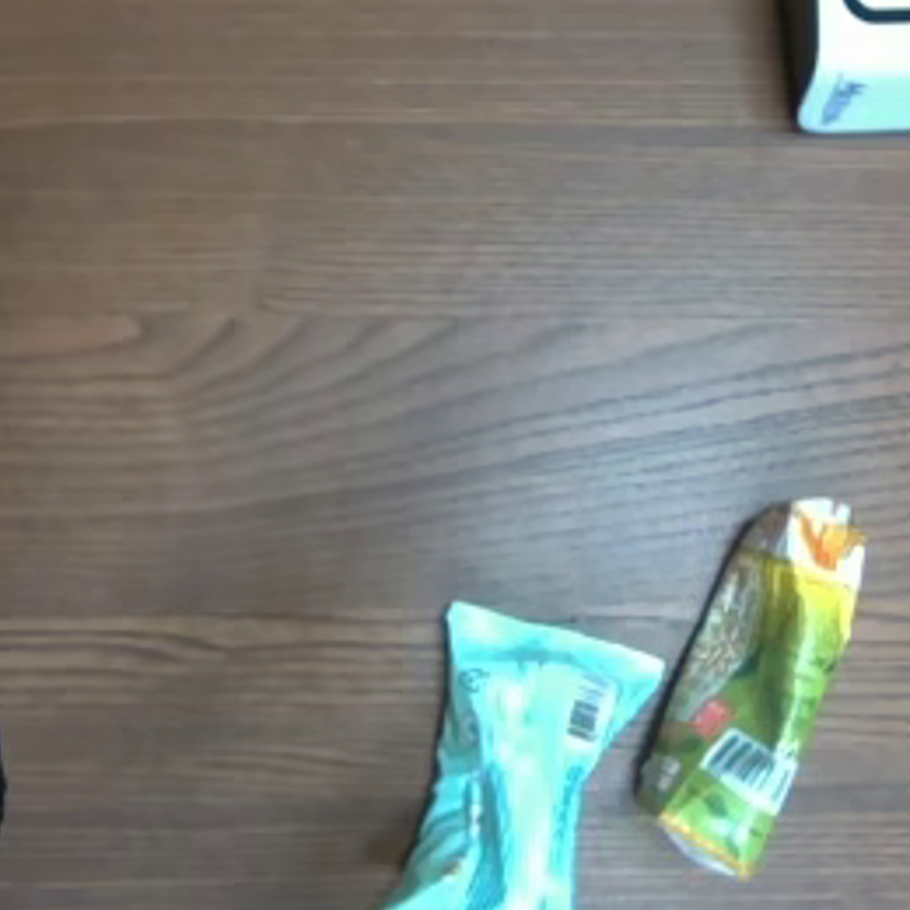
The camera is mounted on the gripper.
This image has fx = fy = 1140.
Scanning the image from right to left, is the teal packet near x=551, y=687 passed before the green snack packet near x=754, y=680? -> no
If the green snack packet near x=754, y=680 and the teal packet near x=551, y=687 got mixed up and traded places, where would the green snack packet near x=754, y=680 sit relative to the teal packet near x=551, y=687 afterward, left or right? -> left
